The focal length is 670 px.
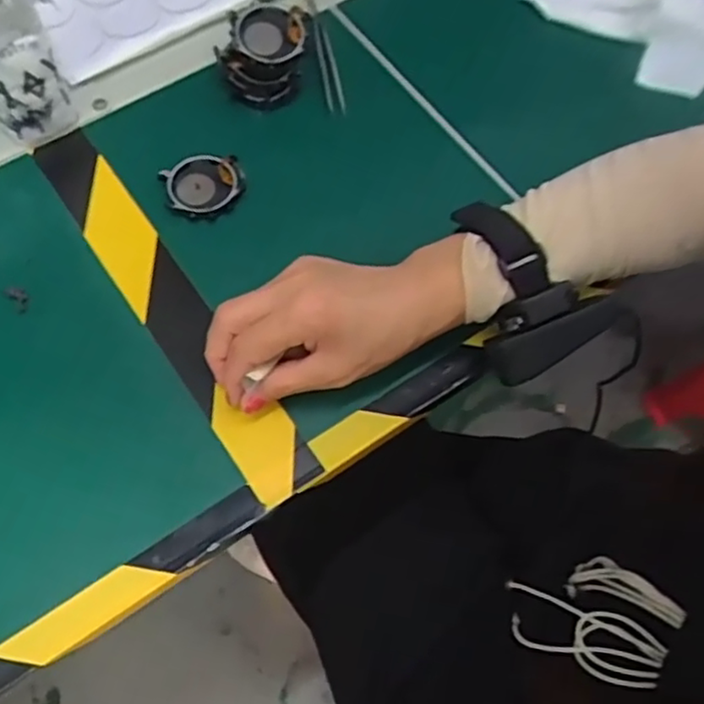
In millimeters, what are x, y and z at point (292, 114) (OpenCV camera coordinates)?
(-43, -172, 490)

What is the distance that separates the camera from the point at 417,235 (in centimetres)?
63.8

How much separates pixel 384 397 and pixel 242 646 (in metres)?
0.788

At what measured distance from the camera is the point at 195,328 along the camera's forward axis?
1.316ft

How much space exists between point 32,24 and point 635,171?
1.178ft

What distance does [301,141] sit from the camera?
0.518m

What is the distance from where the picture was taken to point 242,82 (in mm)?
463

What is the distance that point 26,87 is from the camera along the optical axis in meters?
0.411

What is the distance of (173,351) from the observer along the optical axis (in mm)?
392

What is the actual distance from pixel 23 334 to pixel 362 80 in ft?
0.974

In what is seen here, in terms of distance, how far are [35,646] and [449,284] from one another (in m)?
0.281

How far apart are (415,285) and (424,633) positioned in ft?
0.929

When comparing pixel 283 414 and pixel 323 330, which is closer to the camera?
pixel 323 330

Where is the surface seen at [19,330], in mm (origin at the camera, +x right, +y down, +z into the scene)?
(-217, -14, 430)

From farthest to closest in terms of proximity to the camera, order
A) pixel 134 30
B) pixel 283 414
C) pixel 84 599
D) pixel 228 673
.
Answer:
pixel 228 673, pixel 134 30, pixel 283 414, pixel 84 599

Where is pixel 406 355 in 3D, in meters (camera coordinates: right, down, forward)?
(0.030, 0.002, 0.377)

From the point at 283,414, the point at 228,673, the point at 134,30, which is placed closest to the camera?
the point at 283,414

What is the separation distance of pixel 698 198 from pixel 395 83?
8.87 inches

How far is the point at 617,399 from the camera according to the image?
3.434 ft

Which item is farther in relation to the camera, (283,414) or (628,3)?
(628,3)

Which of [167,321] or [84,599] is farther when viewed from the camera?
[167,321]

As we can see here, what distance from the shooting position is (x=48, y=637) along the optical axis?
327 mm

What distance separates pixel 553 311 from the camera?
1.194 ft
